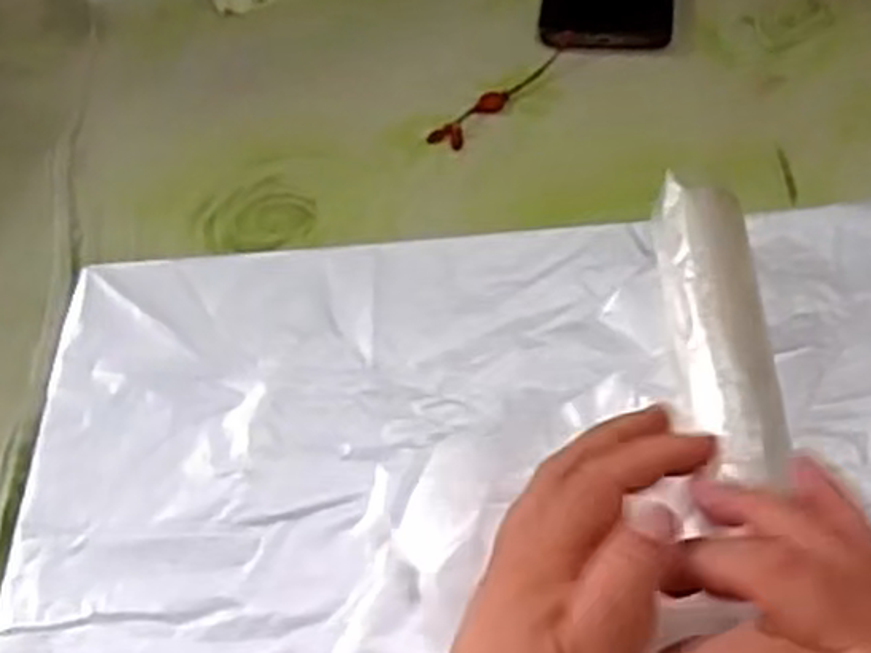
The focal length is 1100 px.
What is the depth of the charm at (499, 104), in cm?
61.8
